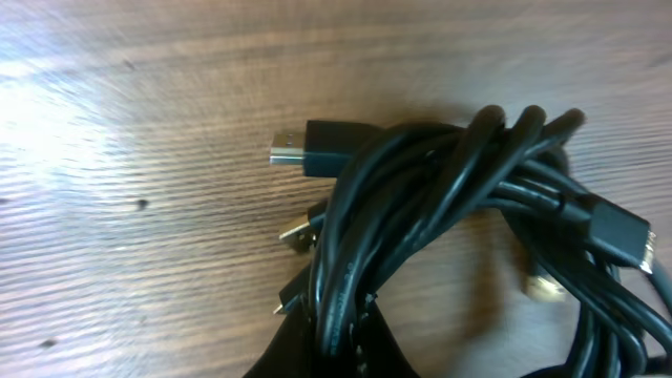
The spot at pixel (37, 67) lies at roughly 9.4 cm from the camera.
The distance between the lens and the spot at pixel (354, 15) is 10.9 cm.
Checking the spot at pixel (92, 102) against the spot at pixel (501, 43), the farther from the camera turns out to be the spot at pixel (501, 43).
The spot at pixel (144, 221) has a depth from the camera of 10.8 cm.
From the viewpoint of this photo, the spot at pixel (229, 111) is 10.7 cm away.
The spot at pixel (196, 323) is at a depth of 11.9 cm.
